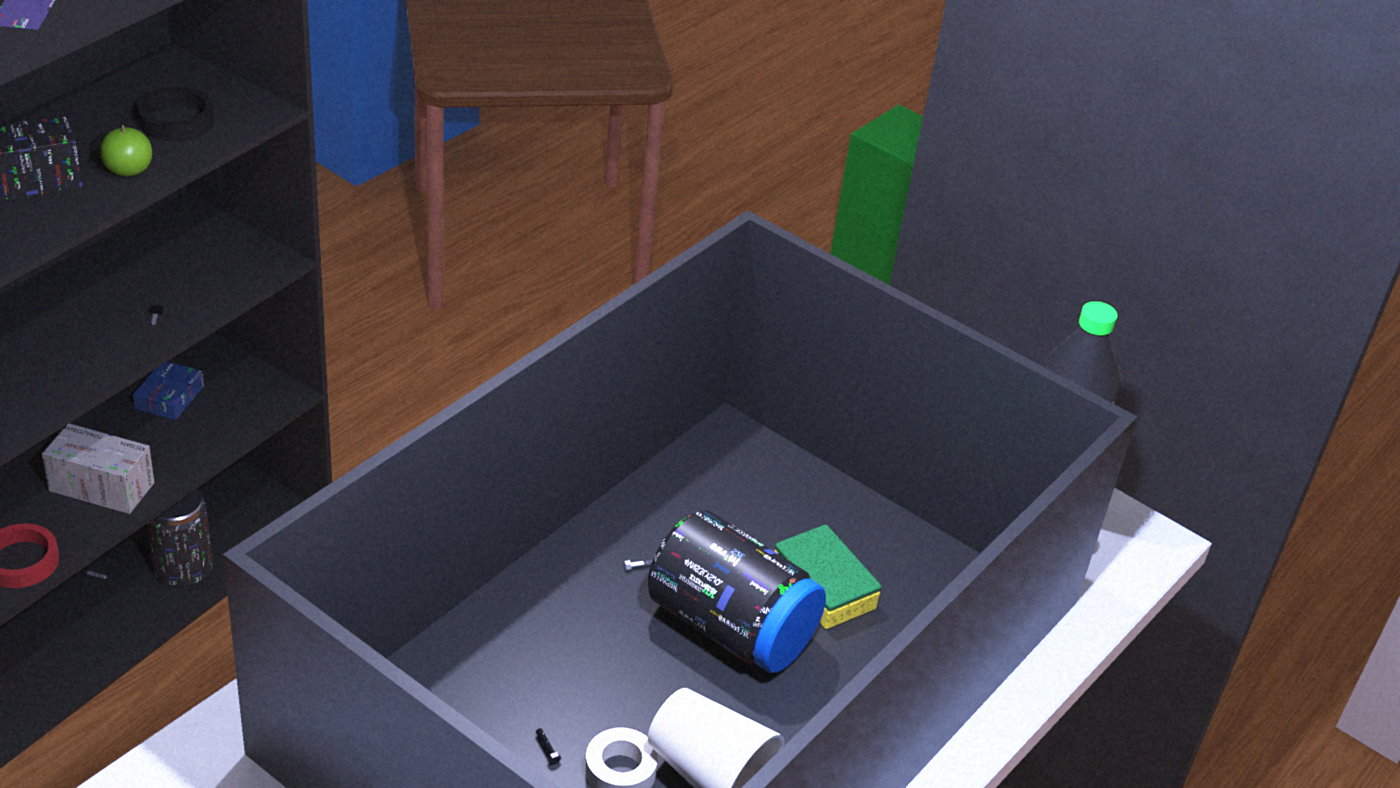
Tell me how wide the jar is. about 0.3 ft
So how far away from us is the roll of tape in this picture? about 4.7 ft
What's the end-to-end length of the jar? about 0.5 ft
what is distance of the bolt at (548, 747) to the camera about 4.7 ft
